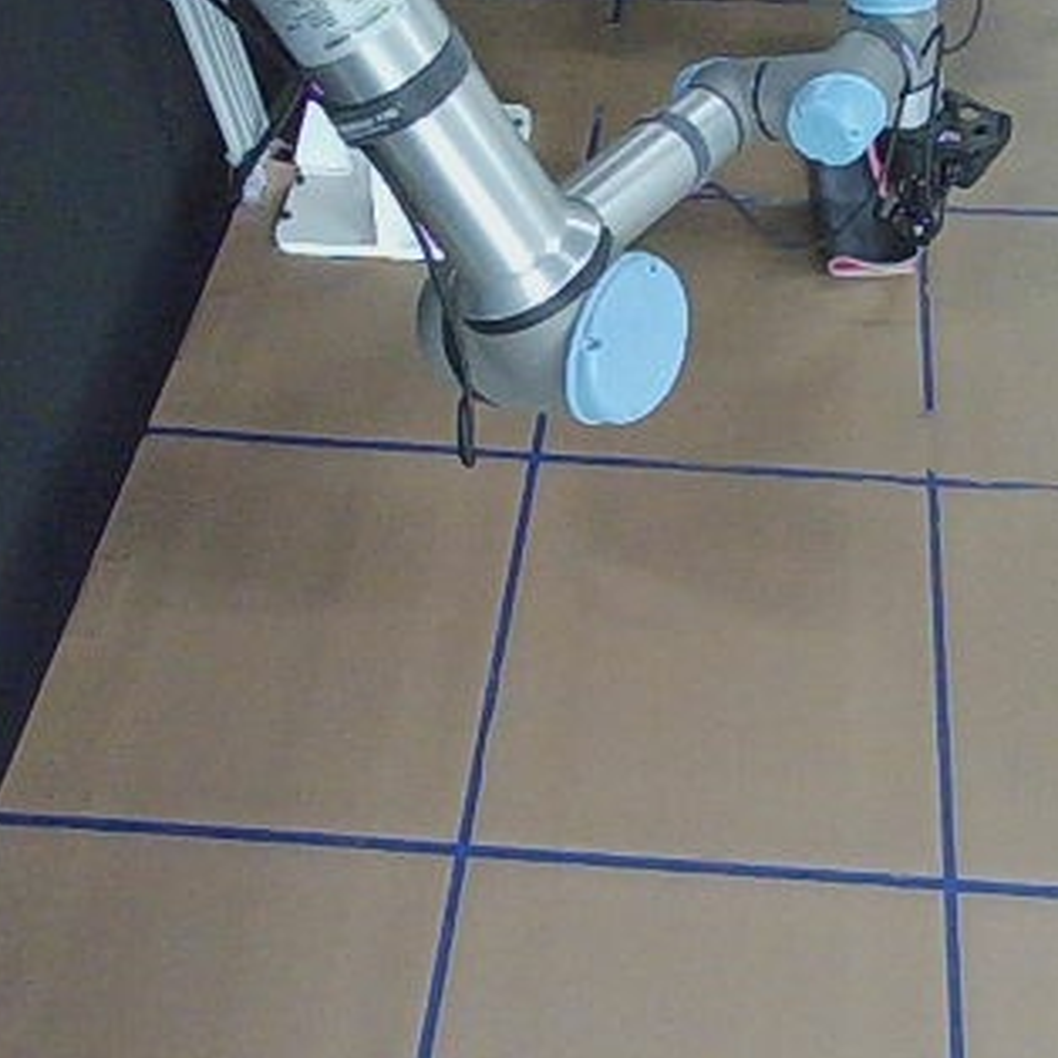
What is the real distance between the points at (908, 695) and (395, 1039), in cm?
50.5
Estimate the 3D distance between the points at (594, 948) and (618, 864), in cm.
6.9
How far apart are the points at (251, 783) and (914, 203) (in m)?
0.848
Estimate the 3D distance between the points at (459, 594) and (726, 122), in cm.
49.7
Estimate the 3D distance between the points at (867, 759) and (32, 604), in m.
0.849
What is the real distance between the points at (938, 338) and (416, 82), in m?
0.780
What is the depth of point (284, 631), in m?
1.146
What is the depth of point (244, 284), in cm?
139.4
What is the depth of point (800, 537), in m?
1.204
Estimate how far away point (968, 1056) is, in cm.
93.2
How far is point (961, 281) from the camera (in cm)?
140.1
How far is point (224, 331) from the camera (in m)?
1.351
